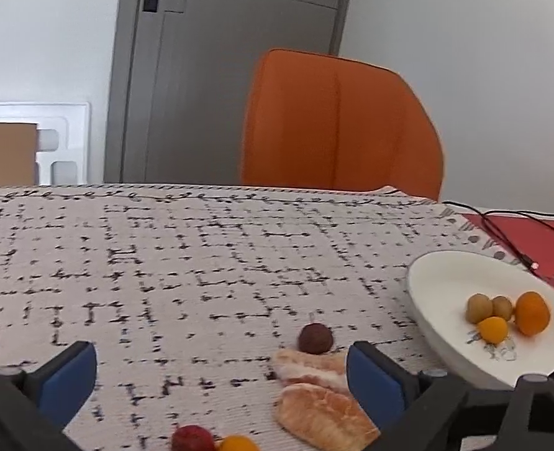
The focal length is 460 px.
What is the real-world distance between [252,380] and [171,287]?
108mm

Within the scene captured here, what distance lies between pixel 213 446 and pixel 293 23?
174.8 cm

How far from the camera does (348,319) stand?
1.212 ft

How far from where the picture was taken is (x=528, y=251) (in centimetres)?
61.3

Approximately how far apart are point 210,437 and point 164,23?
5.210 ft

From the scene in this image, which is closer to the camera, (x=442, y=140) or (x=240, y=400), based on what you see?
(x=240, y=400)

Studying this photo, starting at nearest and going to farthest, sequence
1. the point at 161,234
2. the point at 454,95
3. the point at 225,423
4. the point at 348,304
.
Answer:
the point at 225,423 → the point at 348,304 → the point at 161,234 → the point at 454,95

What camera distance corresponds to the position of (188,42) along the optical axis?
1589mm

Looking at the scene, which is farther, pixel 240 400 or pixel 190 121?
pixel 190 121

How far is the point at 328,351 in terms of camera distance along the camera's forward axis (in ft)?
1.045

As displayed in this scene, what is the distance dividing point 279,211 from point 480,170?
884 millimetres

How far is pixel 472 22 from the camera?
1168mm

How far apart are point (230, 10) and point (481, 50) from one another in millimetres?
919

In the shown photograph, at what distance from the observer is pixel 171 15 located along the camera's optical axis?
4.971ft

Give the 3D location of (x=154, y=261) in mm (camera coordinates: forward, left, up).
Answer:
(383, 103, -31)

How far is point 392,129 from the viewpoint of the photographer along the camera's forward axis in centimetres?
94.6

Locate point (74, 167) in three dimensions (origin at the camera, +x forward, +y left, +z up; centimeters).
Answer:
(160.7, 75.1, 22.1)

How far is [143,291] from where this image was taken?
343 mm

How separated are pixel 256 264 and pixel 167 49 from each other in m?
1.393

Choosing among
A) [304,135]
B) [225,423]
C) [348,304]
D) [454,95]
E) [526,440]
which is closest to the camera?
[526,440]

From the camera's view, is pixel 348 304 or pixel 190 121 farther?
pixel 190 121

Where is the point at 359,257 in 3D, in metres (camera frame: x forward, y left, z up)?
(0.466, -0.085, -0.032)

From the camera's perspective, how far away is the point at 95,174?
1.672 meters
